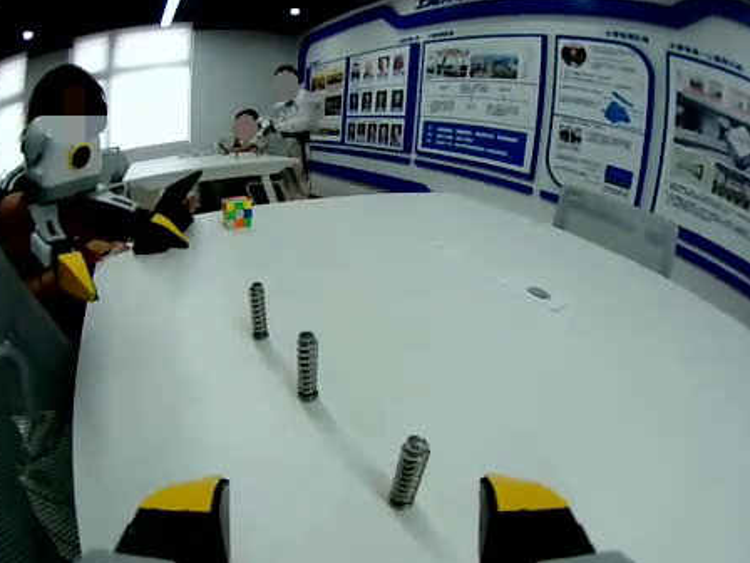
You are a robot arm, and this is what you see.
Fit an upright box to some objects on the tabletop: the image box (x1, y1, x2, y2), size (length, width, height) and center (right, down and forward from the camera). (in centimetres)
1. metal spring: [388, 436, 430, 509]; [1.4, 0.8, 5.8]; [1.9, 10.9, 17.4] cm

